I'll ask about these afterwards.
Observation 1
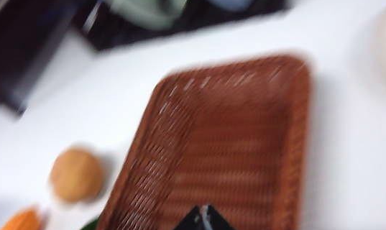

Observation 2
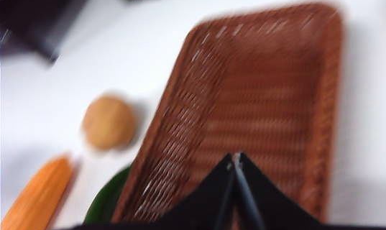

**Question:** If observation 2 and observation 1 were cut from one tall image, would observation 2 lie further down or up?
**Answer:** Down.

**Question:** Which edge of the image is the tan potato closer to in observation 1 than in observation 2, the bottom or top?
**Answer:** Bottom.

